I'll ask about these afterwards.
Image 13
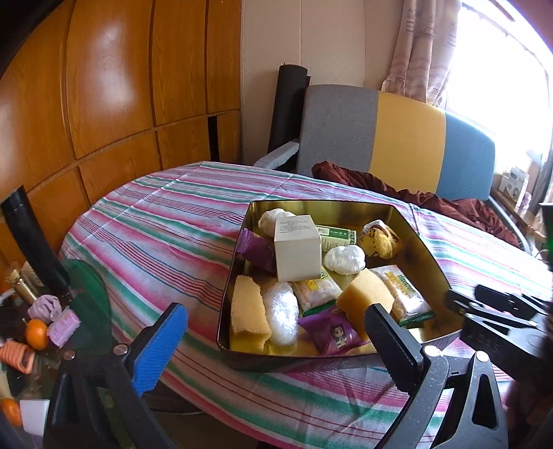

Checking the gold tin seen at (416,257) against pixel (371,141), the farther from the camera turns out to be pixel (371,141).
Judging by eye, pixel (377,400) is 14.8 cm from the camera.
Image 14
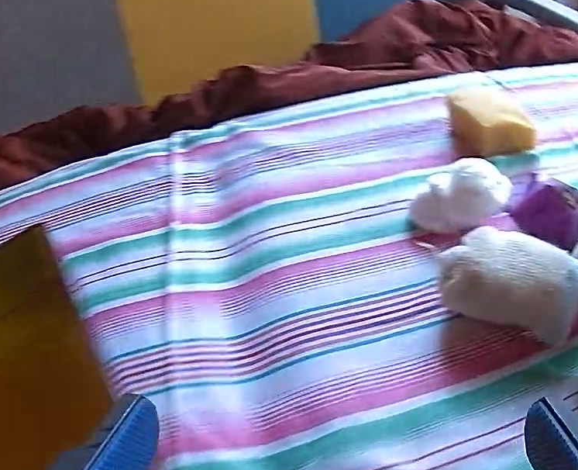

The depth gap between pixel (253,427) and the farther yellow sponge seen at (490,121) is 12.0 cm.
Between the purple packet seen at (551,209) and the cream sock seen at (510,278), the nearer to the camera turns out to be the cream sock.
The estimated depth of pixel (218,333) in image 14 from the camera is 27.1 cm.
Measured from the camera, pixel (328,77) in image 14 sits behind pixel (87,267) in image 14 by 15.4 cm.
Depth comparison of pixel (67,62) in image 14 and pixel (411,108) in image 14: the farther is pixel (67,62) in image 14.
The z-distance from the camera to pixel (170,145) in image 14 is 44.0 cm.
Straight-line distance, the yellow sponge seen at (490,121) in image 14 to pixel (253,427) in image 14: 28.2 cm.
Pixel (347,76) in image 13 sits 90.2 cm from the camera.
